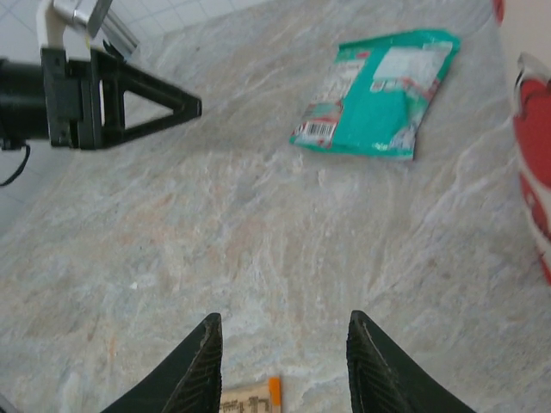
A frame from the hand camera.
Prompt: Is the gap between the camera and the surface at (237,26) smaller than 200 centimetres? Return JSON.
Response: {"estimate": true}

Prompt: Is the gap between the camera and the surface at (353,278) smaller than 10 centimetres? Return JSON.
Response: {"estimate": false}

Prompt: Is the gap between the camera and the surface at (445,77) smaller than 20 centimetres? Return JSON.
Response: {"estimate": false}

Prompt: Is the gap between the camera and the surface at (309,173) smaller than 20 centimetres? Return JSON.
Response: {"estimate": false}

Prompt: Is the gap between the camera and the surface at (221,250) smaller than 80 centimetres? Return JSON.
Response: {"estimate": true}

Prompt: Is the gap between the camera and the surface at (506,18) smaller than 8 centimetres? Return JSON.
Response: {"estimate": false}

